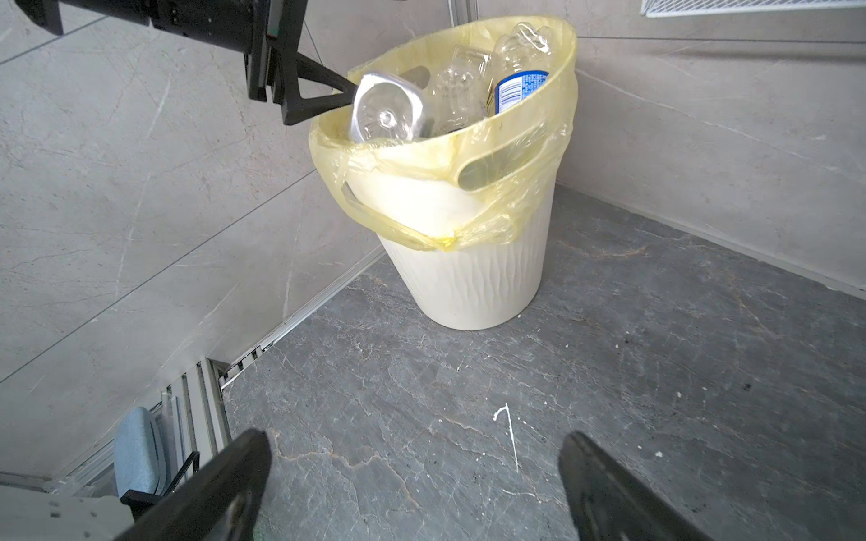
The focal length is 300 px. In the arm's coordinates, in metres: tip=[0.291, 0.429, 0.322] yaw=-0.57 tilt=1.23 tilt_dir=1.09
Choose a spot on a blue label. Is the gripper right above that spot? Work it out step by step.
Blue label: at (518, 85)
Spot straight below the gripper: (487, 532)
Gap right in the picture: about 0.103 m
Gap up in the picture: about 0.294 m
Picture right, in the arm's axes = (cos(yaw), sin(yaw)) = (cos(-0.57), sin(-0.57)) = (0.842, -0.540)
Picture up, in the arm's axes = (-sin(yaw), cos(yaw)) = (0.540, 0.842)
Move = gap right * picture right + gap up * picture up = 0.103 * (0.842, -0.540) + 0.294 * (0.540, 0.842) = (0.245, 0.192) m
New position = tip + move = (0.291, 0.429) + (0.245, 0.192) = (0.536, 0.621) m
Distance to move = sqrt(0.245^2 + 0.192^2) = 0.311 m
Lined up (within 0.02 m)? 0.311 >= 0.02, so no
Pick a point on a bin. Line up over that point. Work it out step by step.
Bin: at (452, 196)
Spot straight below the gripper: (487, 532)
Gap right in the picture: about 0.023 m (measured parallel to the ground, though from here the point appears left of the landing spot)
Gap up in the picture: about 0.195 m
Picture right, in the arm's axes = (cos(yaw), sin(yaw)) = (cos(-0.57), sin(-0.57)) = (0.842, -0.540)
Picture up, in the arm's axes = (-sin(yaw), cos(yaw)) = (0.540, 0.842)
Move = gap right * picture right + gap up * picture up = 0.023 * (0.842, -0.540) + 0.195 * (0.540, 0.842) = (0.125, 0.152) m
New position = tip + move = (0.291, 0.429) + (0.125, 0.152) = (0.416, 0.581) m
Distance to move = sqrt(0.125^2 + 0.152^2) = 0.197 m
Already lined up (within 0.02 m)? 0.197 >= 0.02, so no
